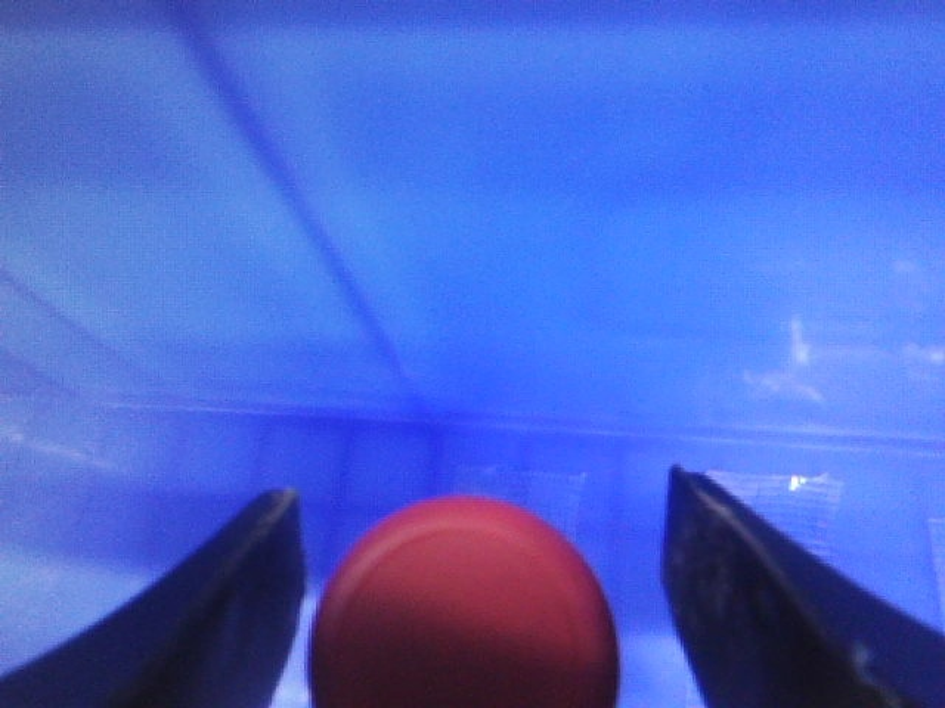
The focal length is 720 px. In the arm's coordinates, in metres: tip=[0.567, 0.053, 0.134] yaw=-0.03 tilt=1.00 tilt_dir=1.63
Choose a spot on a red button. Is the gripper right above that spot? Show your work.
Red button: pixel (464, 605)
Spot straight below the gripper: (482, 534)
Error right in the image ~ 0.001 m
Error up in the image ~ -0.017 m
Image right, in the arm's axes = (cos(yaw), sin(yaw)) = (cos(-0.03), sin(-0.03)) = (1.000, -0.030)
Image up, in the arm's axes = (-sin(yaw), cos(yaw)) = (0.030, 1.000)
Move = error right * image right + error up * image up = 0.001 * (1.000, -0.030) + (-0.017) * (0.030, 1.000) = (0.000, -0.017) m
New position = tip + move = (0.567, 0.053) + (0.000, -0.017) = (0.567, 0.036) m
Length of the move = sqrt(0.000**2 + (-0.017)**2) = 0.017 m
Lined up (within 0.02 m)? 0.017 < 0.02, so yes
